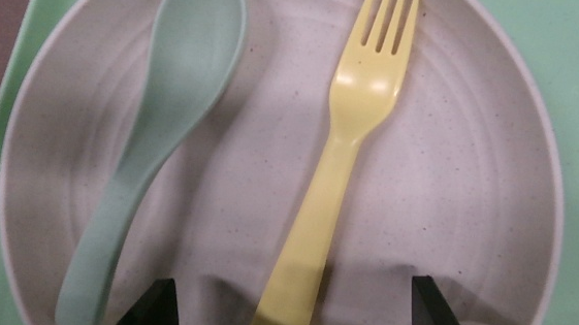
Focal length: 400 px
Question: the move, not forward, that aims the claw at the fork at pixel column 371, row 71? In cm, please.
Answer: 2.9 cm right, 8.6 cm up

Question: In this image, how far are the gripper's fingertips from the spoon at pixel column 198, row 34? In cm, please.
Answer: approx. 10.7 cm

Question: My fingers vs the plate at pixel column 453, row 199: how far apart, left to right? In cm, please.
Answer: 6.1 cm right

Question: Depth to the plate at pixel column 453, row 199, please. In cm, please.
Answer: approx. 15.1 cm

